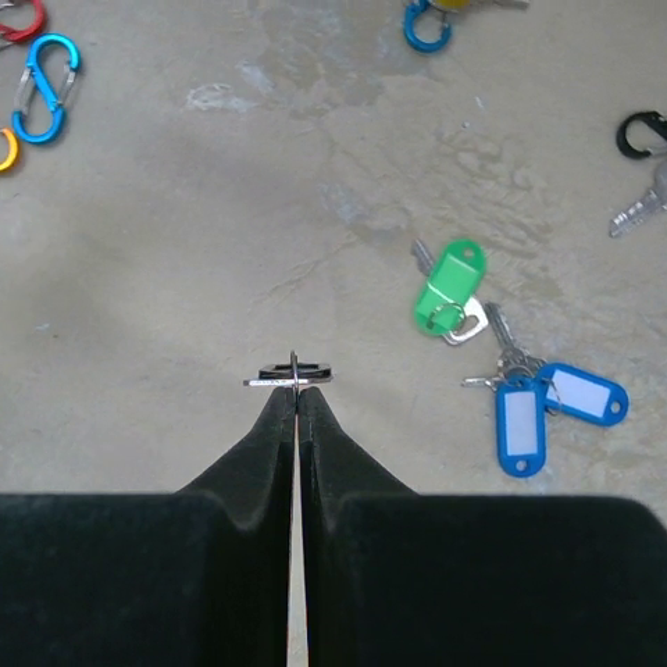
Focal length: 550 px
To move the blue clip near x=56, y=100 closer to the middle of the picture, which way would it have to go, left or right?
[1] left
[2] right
2

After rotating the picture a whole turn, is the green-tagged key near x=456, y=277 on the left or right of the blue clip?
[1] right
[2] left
1

